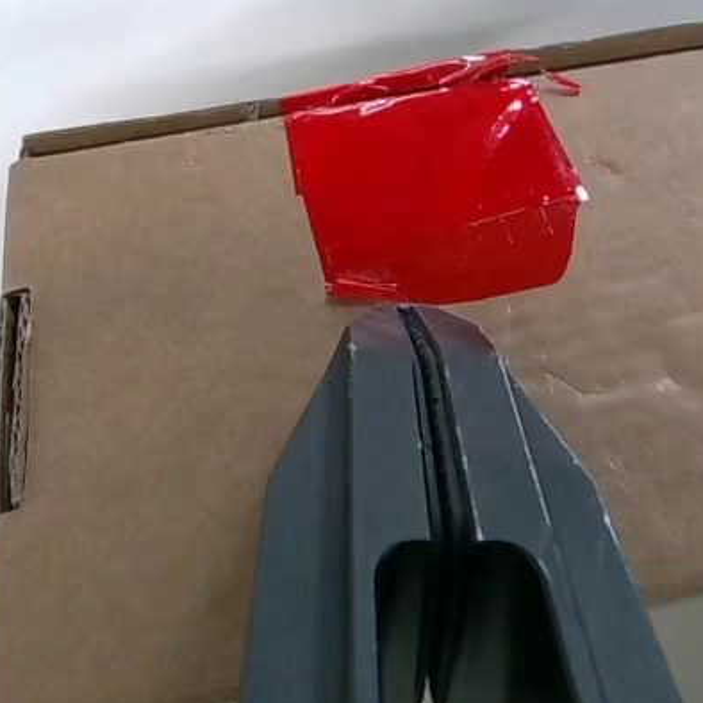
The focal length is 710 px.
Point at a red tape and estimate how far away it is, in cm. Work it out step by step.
Location: (443, 193)
Edge pixels: (306, 213), (566, 157)
Apparent size = √((566 − 306)² + (213 − 157)²) = 266 px
Real size ≈ 4.6 cm
Depth = focal length × real size ÷ apparent size = 710 × 4.6 ÷ 266 = 12.3 cm
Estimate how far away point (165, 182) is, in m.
0.123
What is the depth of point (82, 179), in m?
0.125
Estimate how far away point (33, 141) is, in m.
0.133
